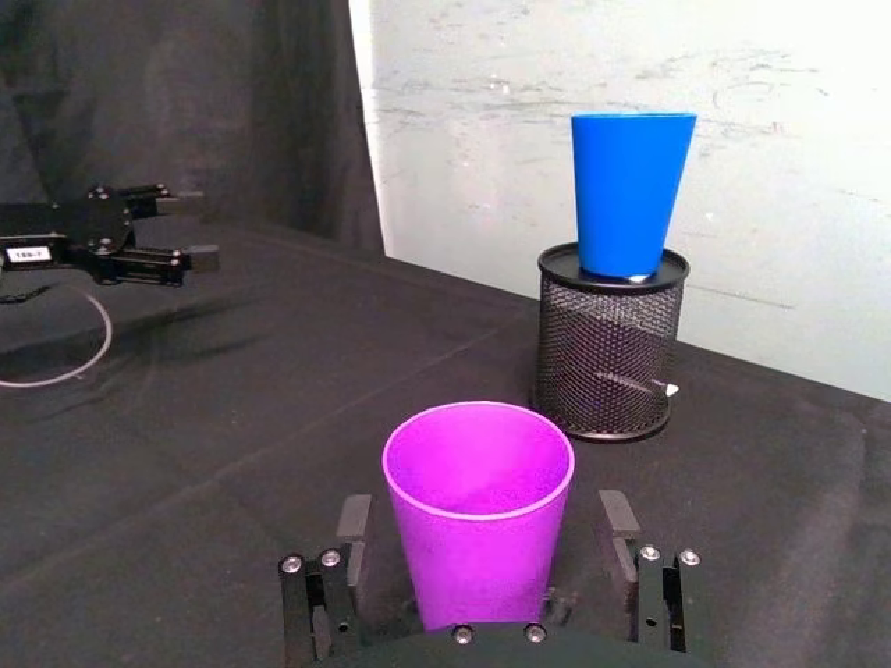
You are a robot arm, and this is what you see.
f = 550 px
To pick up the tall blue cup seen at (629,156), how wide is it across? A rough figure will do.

2 inches

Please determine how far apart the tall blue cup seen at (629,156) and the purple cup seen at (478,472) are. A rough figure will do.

7 inches

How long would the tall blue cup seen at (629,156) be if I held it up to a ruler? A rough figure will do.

3 inches

